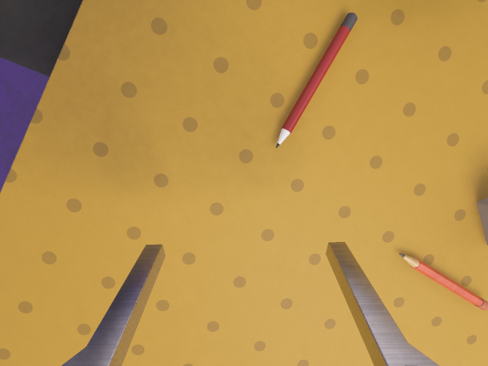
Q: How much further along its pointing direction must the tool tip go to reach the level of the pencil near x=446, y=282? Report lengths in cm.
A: 3.6 cm
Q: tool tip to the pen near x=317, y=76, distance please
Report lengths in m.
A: 0.131 m
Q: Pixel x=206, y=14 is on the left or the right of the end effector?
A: left
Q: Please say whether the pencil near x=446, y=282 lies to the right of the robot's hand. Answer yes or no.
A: yes
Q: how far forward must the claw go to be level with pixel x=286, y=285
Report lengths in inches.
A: 1.3 in
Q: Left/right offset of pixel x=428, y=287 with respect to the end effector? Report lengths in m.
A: right by 0.174 m
